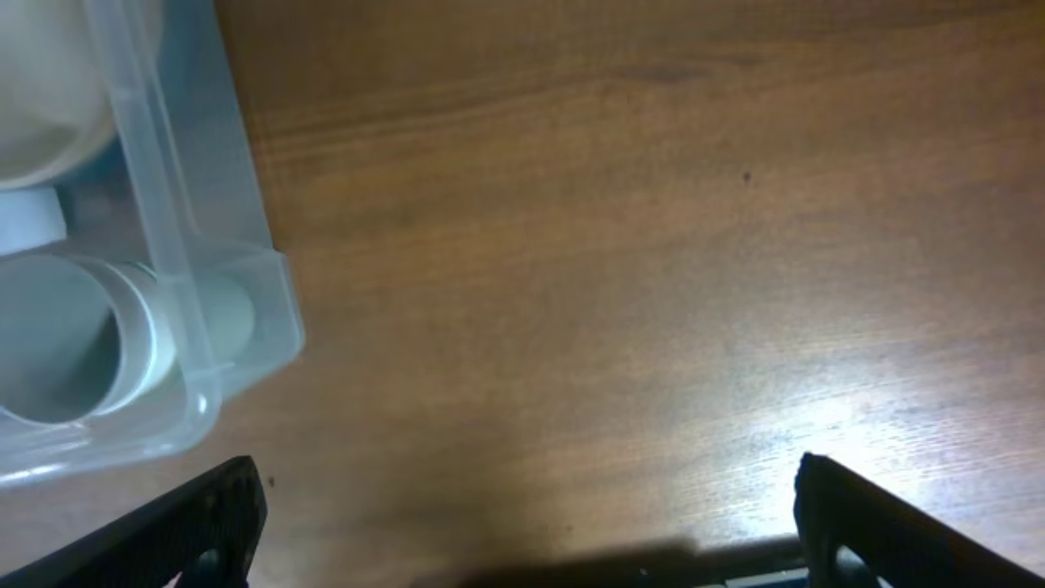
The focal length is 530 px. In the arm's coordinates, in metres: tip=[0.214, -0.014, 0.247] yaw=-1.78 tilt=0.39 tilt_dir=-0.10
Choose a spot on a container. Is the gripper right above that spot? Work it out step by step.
Container: pixel (165, 211)
Where the gripper would land: (537, 328)
Error right in the picture ≈ -0.155 m
Error up in the picture ≈ 0.063 m
Picture right, in the arm's axes = (cos(yaw), sin(yaw)) = (cos(-1.78), sin(-1.78)) = (-0.208, -0.978)
Picture up, in the arm's axes = (-sin(yaw), cos(yaw)) = (0.978, -0.208)
Move = error right × picture right + error up × picture up = -0.155 × (-0.208, -0.978) + 0.063 × (0.978, -0.208) = (0.094, 0.138) m
New position = tip + move = (0.214, -0.014) + (0.094, 0.138) = (0.308, 0.124) m
Length of the move = √(0.094² + 0.138²) = 0.167 m
Lined up (within 0.02 m)? 0.167 ≥ 0.02, so no
